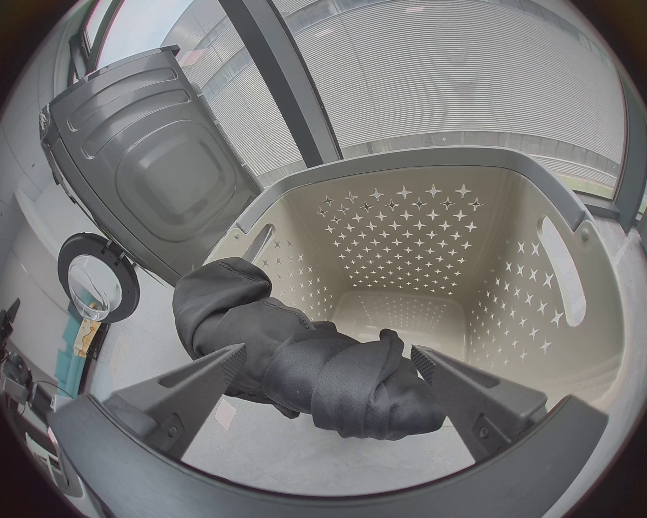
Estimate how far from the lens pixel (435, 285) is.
approx. 34.3 cm

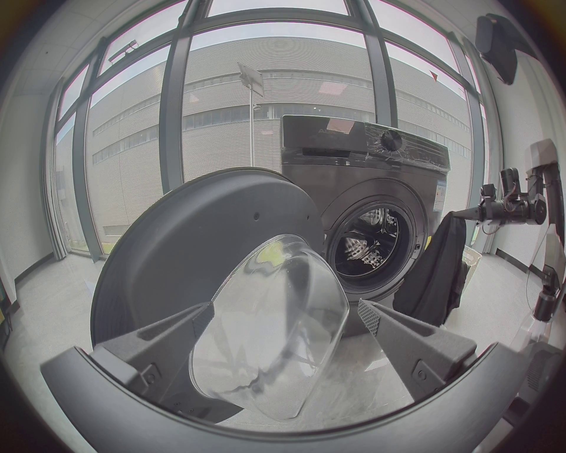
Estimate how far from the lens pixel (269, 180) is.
approx. 17.1 cm

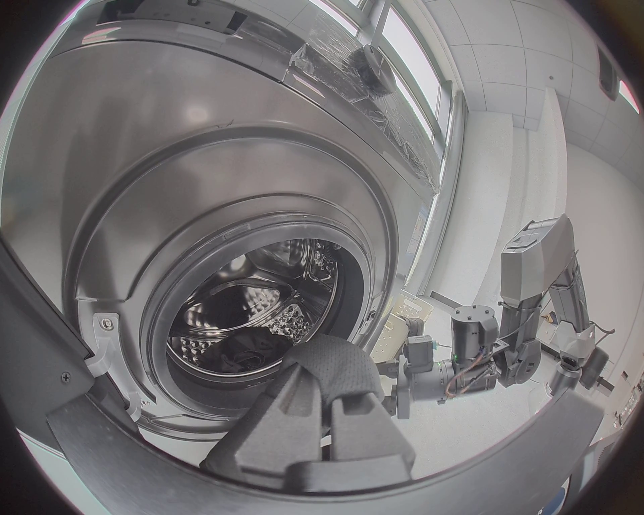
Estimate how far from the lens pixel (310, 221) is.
approx. 16.6 cm

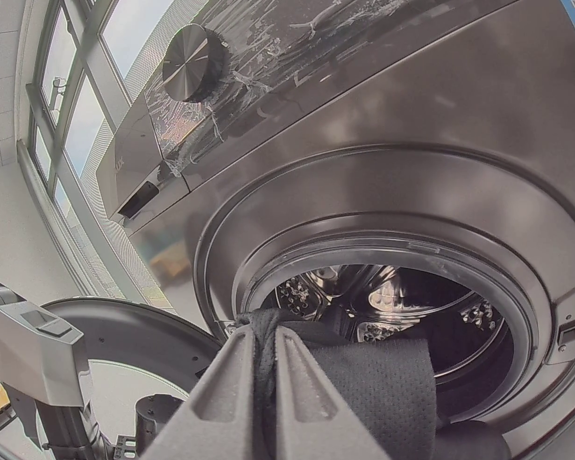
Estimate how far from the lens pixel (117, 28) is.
approx. 89.8 cm

